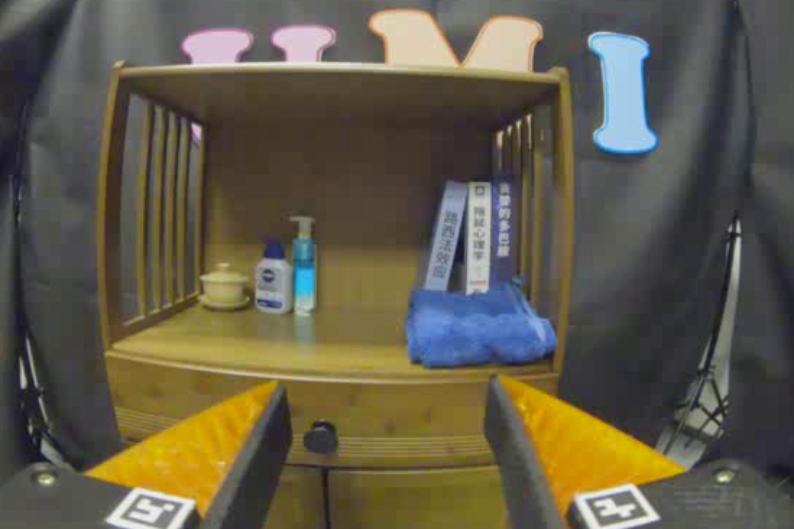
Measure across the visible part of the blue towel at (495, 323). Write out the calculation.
Actual size: about 16.7 cm
Endpoints: (405, 329), (548, 321)
Apparent size = sqrt((548 - 405)^2 + (329 - 321)^2) = 143 px
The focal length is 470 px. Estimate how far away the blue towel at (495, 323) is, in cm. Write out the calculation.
Distance from the camera = focal length * actual size / apparent size = 470 * 16.7 / 143 = 54.9 cm
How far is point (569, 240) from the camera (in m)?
0.527
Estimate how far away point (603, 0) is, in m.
0.941
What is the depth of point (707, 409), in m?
1.040
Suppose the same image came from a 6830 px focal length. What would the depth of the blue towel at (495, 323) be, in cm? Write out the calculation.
Distance from the camera = focal length * actual size / apparent size = 6830 * 16.7 / 143 = 797.6 cm
